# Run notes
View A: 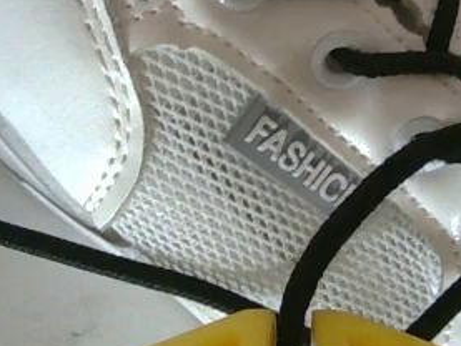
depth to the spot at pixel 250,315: 3.5 inches
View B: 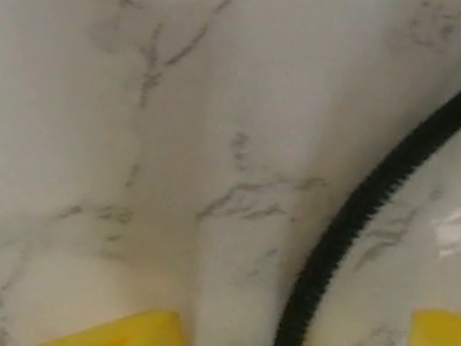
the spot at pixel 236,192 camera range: 3.5 inches
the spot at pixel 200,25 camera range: 3.3 inches
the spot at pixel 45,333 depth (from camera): 3.6 inches
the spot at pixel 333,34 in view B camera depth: 3.4 inches
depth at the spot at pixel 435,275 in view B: 3.7 inches
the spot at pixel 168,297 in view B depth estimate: 3.6 inches
